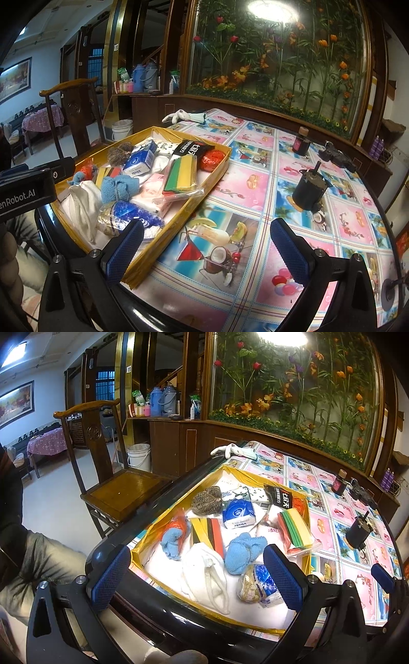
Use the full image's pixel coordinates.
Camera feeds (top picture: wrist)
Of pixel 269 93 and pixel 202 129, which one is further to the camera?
pixel 269 93

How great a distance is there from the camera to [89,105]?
2.485 meters

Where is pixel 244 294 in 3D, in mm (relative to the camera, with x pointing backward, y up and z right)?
(-136, -136, 41)

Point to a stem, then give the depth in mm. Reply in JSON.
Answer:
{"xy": [317, 167], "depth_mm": 245}

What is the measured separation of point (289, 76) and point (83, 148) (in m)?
1.771

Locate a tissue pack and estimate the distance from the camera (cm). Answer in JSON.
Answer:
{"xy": [141, 161], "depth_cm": 25.7}

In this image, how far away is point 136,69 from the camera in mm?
1388

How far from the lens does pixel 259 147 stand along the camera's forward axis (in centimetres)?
47.3

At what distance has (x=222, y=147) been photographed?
349 millimetres

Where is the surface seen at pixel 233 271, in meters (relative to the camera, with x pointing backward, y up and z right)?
(-0.163, -0.116, 0.032)

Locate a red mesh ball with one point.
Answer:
(213, 159)

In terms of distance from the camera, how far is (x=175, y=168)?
0.767 ft

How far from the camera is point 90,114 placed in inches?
100.07

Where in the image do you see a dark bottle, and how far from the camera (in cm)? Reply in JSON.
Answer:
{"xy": [301, 143], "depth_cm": 45.5}

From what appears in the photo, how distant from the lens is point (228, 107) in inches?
54.13

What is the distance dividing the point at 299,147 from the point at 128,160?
0.510 meters

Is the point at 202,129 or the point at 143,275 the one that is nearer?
the point at 143,275

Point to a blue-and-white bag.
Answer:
(133, 217)

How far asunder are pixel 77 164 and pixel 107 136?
224.4 centimetres

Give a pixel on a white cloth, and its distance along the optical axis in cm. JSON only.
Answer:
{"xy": [81, 201], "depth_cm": 16.5}

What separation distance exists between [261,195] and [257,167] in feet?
0.351

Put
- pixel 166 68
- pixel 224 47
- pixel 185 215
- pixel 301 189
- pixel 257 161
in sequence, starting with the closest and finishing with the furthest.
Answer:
pixel 185 215
pixel 301 189
pixel 257 161
pixel 224 47
pixel 166 68

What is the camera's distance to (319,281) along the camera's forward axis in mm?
42
